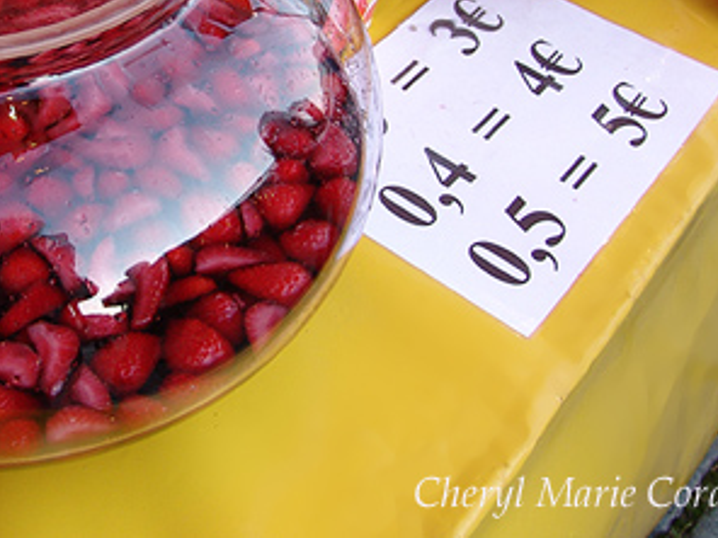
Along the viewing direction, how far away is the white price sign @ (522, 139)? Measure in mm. About 1147mm from the camera.
